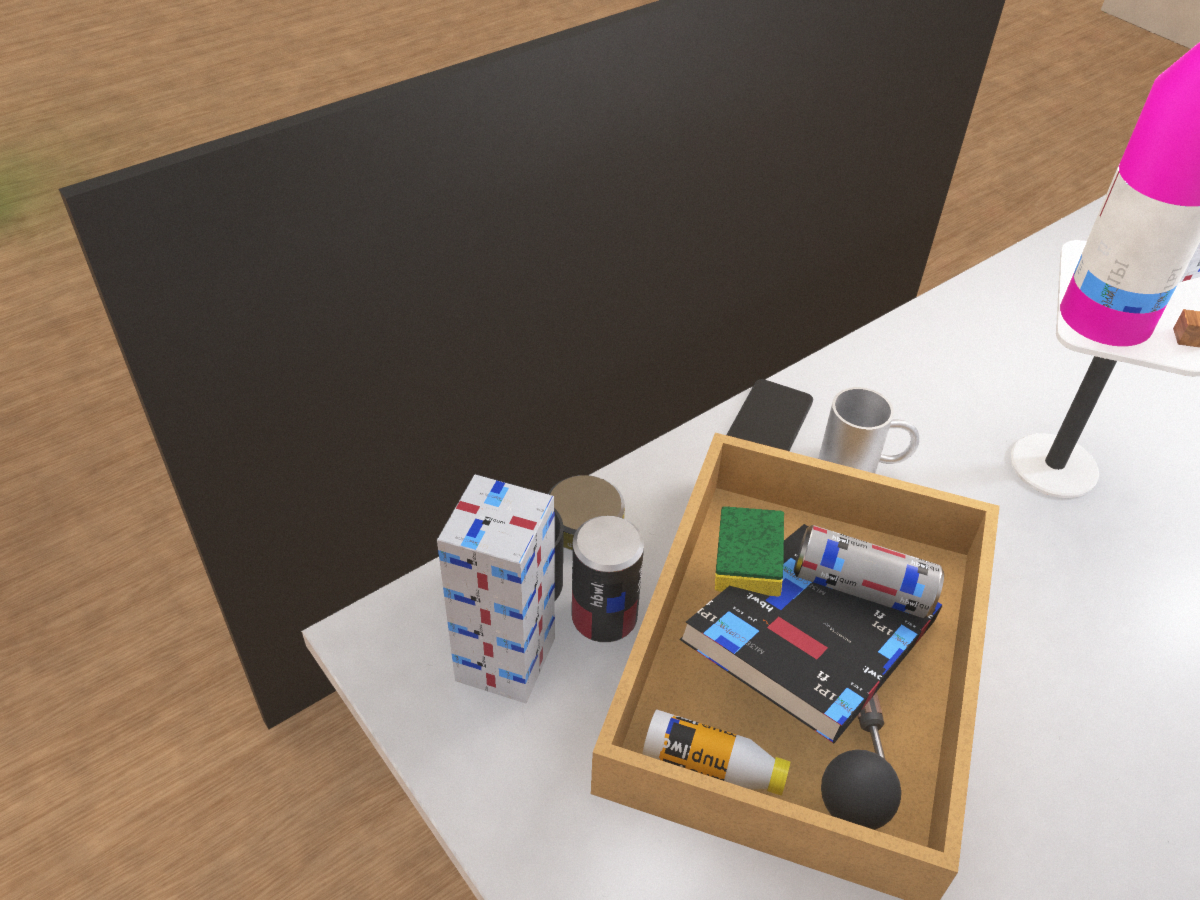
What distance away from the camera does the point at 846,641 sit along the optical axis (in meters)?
0.996

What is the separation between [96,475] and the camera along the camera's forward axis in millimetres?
2114

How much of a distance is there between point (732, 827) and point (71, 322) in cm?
208.7

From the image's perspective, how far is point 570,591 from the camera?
1106mm

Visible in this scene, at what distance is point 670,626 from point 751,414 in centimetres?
31.9

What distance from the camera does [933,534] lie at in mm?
1144

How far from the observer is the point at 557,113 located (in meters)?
1.344

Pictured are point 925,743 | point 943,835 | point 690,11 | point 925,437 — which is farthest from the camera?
point 690,11

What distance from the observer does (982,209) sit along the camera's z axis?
2.843 meters

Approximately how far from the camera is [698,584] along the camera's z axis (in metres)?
1.113

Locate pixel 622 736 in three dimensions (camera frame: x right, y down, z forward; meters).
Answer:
(0.020, 0.256, 0.966)

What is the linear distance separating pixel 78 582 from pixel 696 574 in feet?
4.330

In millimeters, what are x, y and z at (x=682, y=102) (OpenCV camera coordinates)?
(112, -472, 1471)

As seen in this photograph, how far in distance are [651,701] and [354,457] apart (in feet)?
2.132

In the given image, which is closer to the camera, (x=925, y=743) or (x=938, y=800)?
(x=938, y=800)

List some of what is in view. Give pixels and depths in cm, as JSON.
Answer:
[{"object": "bottle", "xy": [714, 753], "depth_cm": 93.3}, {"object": "book", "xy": [806, 645], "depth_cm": 97.8}]

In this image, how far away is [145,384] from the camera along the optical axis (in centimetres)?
120.7

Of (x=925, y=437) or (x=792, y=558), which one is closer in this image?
(x=792, y=558)
